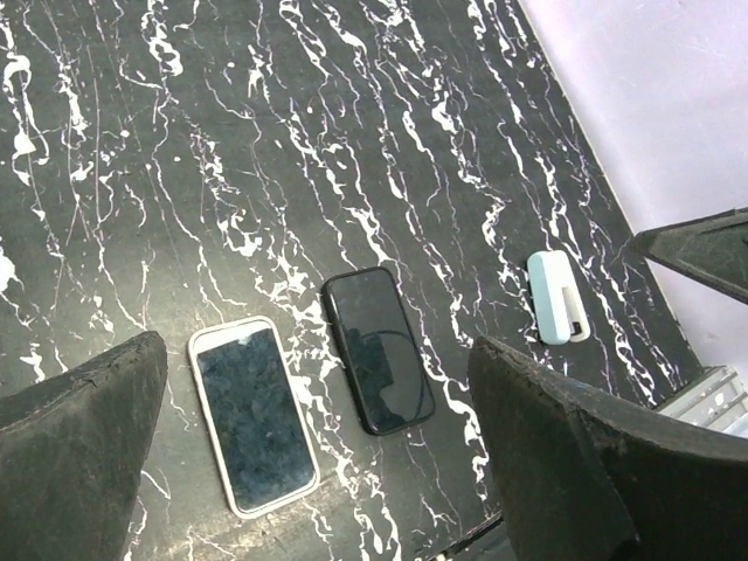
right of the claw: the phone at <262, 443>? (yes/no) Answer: No.
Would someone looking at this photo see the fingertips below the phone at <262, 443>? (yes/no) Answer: No.
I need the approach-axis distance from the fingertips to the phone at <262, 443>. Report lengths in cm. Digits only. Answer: 7.9
